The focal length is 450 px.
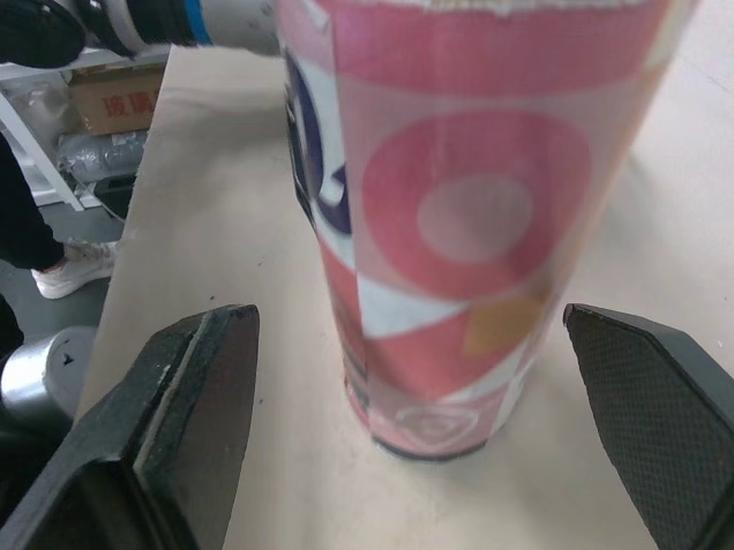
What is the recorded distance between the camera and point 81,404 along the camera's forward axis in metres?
0.168

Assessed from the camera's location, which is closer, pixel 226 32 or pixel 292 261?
pixel 292 261

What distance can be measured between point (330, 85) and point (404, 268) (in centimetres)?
3.1

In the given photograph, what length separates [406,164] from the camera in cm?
6.4

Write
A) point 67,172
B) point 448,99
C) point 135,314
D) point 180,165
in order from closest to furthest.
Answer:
1. point 448,99
2. point 135,314
3. point 180,165
4. point 67,172

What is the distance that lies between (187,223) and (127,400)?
18.4cm

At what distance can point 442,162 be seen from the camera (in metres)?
0.063

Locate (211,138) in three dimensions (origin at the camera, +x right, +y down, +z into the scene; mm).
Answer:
(-96, -84, 278)

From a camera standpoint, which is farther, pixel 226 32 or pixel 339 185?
pixel 226 32

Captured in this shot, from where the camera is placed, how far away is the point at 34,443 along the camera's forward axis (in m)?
0.291

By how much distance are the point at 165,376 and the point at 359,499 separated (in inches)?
3.86

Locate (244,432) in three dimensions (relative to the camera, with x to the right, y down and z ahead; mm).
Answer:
(-22, 29, 82)

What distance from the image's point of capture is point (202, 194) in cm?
24.3

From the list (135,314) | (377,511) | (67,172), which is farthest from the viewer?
(67,172)

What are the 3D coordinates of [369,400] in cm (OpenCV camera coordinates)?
(0.1, 3.6, 12.9)

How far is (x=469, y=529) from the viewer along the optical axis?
0.132 m

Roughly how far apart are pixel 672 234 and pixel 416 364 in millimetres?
176

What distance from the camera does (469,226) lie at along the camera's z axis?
0.228 feet

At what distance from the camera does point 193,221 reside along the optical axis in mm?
229

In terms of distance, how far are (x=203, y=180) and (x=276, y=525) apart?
18.3 cm

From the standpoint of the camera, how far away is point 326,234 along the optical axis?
84 millimetres

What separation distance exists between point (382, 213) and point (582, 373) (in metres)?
0.057

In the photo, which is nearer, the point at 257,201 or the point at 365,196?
the point at 365,196
